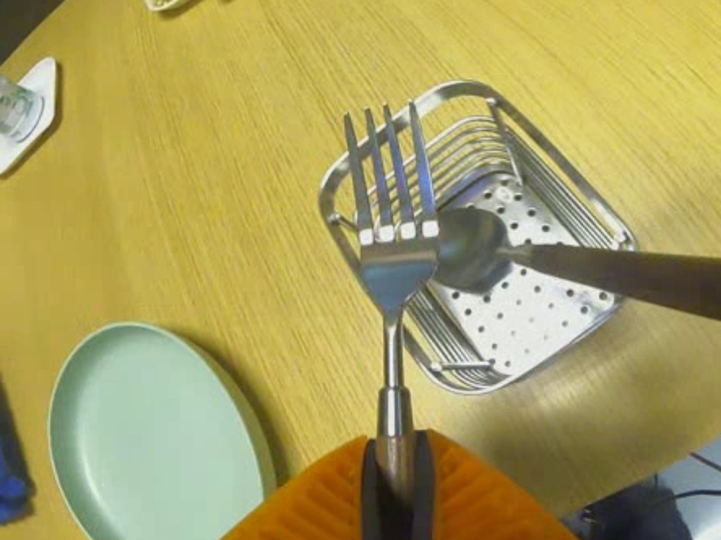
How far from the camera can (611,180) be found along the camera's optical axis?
225 millimetres

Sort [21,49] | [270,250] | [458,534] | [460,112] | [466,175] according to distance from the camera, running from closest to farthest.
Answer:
[458,534], [466,175], [460,112], [270,250], [21,49]

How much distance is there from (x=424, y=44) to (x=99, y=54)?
0.385 metres

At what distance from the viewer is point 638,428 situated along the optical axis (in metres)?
0.192

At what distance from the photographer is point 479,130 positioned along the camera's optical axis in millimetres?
190

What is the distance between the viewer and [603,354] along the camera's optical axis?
207 mm

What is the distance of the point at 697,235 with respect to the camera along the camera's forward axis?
0.200 m

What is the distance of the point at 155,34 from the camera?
43.3 centimetres

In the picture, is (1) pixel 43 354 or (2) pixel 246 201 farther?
(1) pixel 43 354

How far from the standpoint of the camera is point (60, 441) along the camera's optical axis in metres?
0.324

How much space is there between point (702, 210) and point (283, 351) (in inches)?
8.84

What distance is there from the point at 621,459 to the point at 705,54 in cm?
23.3

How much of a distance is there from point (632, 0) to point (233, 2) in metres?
0.318

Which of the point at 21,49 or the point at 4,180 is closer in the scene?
the point at 4,180

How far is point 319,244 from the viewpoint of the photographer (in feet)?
0.946

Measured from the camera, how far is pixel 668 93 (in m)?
0.219

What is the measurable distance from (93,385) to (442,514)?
31.0cm

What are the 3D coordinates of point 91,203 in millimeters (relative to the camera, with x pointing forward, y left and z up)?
(401, 225, 59)

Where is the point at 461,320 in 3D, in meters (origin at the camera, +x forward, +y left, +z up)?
(0.232, -0.045, -0.026)

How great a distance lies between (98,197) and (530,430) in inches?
14.73

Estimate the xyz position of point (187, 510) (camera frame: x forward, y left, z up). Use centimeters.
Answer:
(28.6, 10.9, -17.1)

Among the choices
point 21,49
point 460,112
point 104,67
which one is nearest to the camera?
point 460,112
